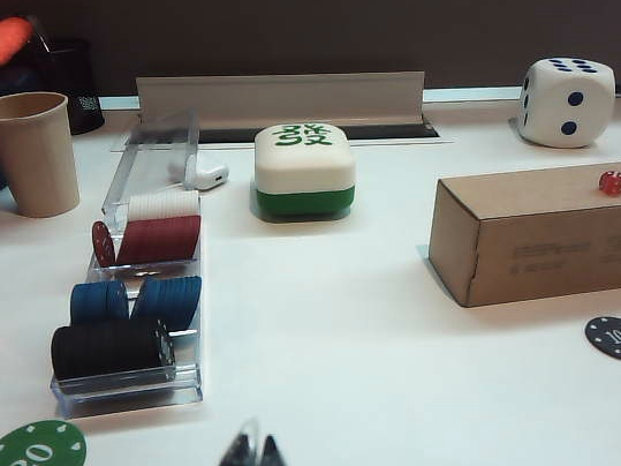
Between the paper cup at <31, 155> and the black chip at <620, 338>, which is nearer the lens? The black chip
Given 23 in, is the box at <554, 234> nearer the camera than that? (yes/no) Yes
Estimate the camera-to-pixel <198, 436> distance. 10.5 in
